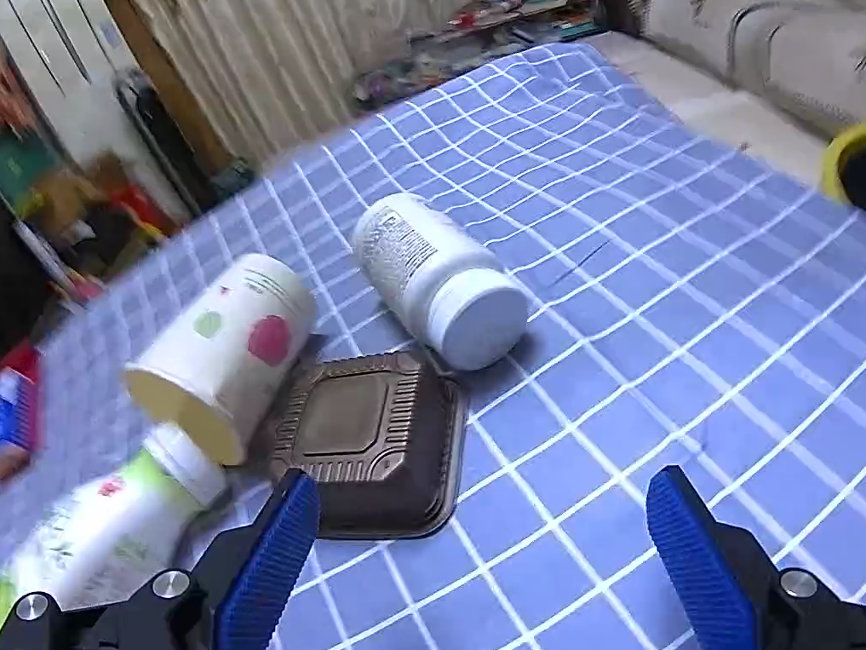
At what distance from the camera does the brown square plastic tray appear (m)?
Depth: 0.166 m.
Camera-to-white pill bottle range (m)?
That's 0.198 m.
Before I do anything, I need to know how wide the brown square plastic tray is. Give it in m.
I'd say 0.072 m.
Please compute the straight-line distance between the blue checked tablecloth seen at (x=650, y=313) and the brown square plastic tray seen at (x=378, y=449). Give it in m.
It's about 0.119 m.
How far away from the viewer does the blue checked tablecloth sit (m)?
The depth is 0.204 m.
